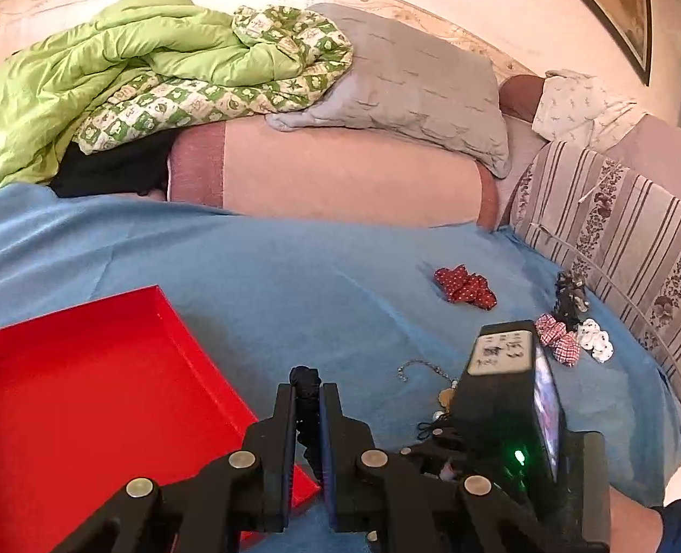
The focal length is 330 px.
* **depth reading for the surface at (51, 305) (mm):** 253
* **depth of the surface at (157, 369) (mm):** 238
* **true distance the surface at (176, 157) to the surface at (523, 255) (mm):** 801
